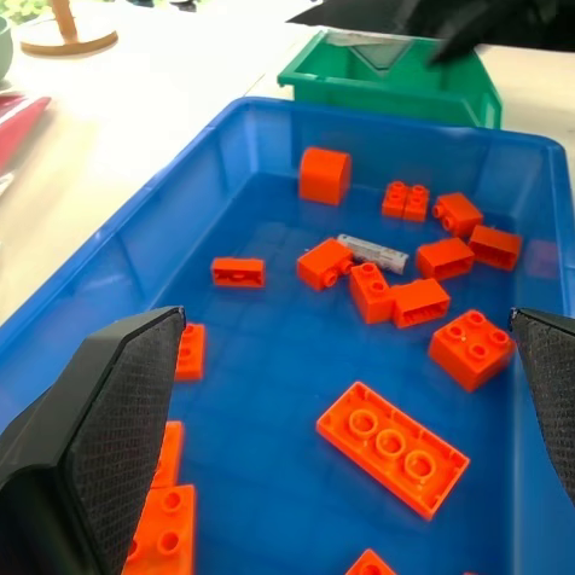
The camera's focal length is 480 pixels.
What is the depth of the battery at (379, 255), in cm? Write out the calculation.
Actual span ≈ 3.9 cm
Opposite edges: (344, 244), (404, 264)
Apparent span = √((404 − 344)² + (264 − 244)²) = 63 px
Depth = focal length × actual span ÷ apparent span = 480 × 3.9 ÷ 63 = 29.7 cm
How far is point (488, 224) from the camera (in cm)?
32.8
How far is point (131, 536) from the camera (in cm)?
7.1
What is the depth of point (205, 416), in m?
0.225
